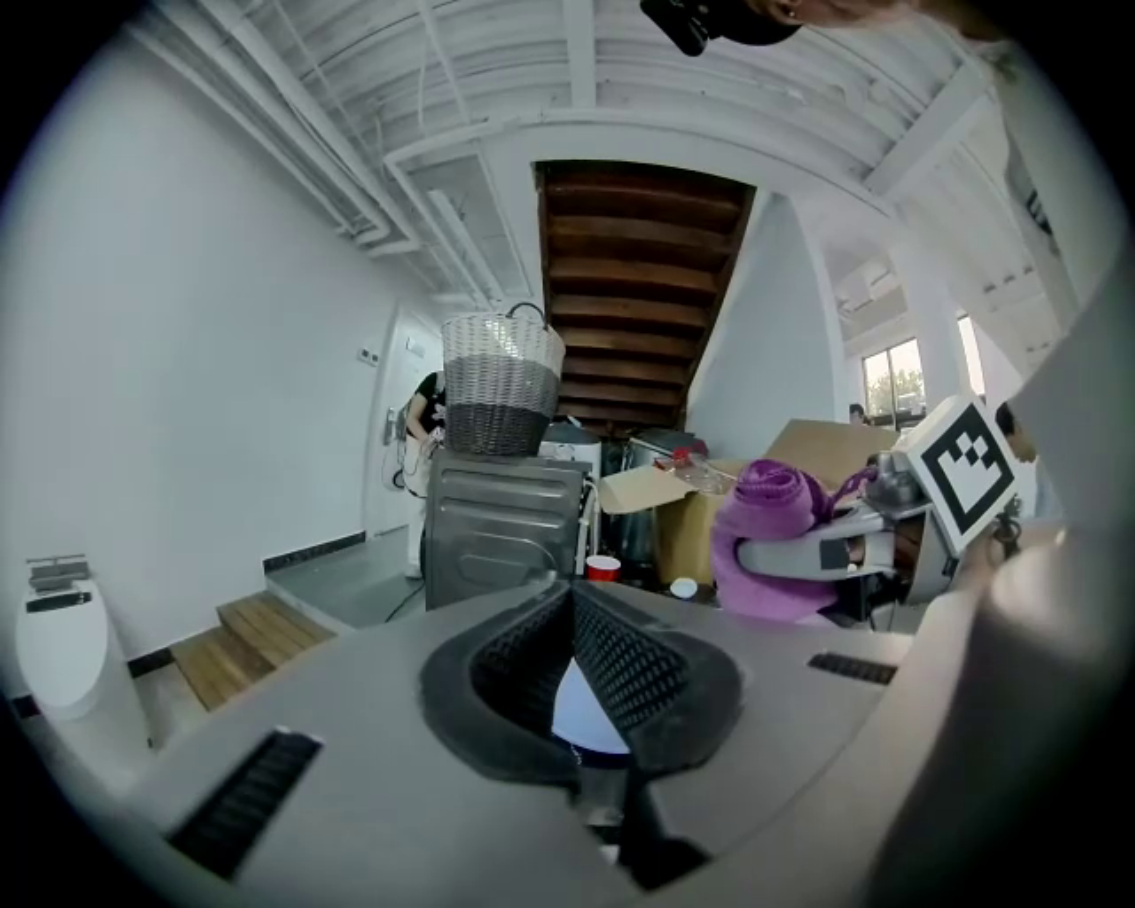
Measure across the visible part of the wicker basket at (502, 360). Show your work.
Physical span ~ 41.7 cm
Edge pixels: (502, 315), (506, 455)
Apparent span = sqrt((506 - 502)**2 + (455 - 315)**2) = 140 px
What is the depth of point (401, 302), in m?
1.939
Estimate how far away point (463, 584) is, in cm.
80.2
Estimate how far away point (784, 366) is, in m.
1.155
